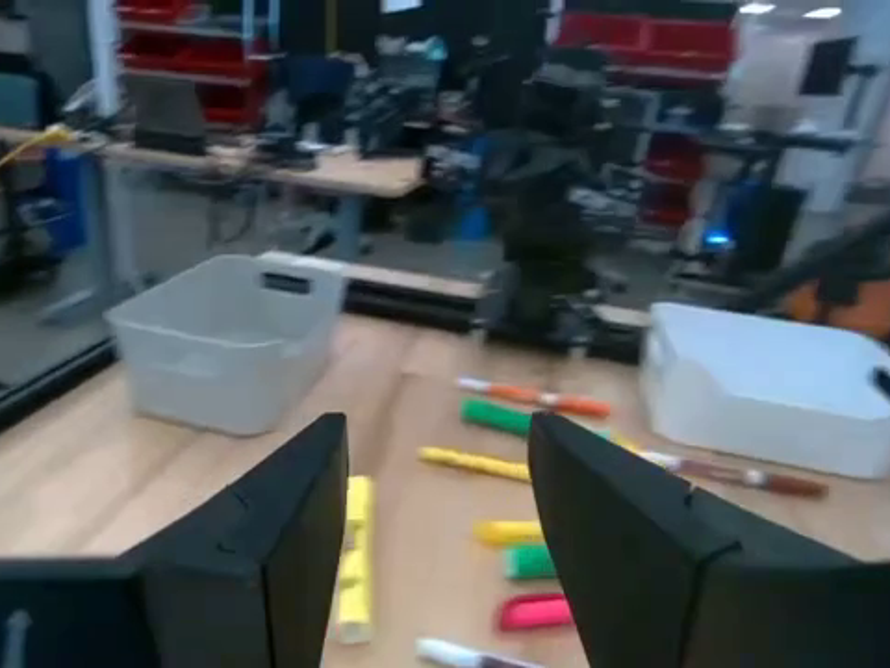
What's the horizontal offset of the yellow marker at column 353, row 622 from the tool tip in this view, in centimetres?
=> I'd say 2.8 cm left.
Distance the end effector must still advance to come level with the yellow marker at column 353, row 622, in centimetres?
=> Around 13.6 cm forward.
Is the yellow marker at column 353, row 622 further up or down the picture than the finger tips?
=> The yellow marker at column 353, row 622 is further down in the picture.
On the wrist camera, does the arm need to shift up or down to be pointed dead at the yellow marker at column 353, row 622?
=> Down, as the camera sees it.
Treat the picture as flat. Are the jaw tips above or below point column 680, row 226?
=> In the picture, the jaw tips are below point column 680, row 226.
